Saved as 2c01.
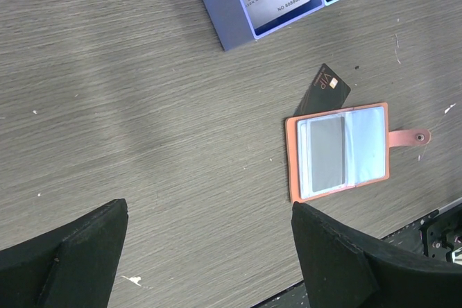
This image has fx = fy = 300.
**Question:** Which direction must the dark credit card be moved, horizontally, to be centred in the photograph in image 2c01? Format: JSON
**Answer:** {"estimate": "left"}

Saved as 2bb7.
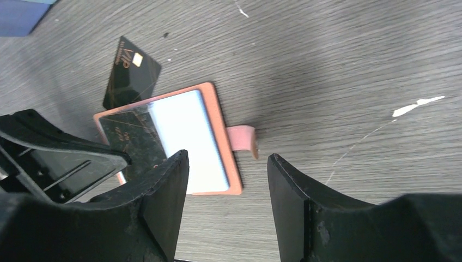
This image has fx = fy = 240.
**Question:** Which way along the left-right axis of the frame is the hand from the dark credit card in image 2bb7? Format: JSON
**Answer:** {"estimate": "right"}

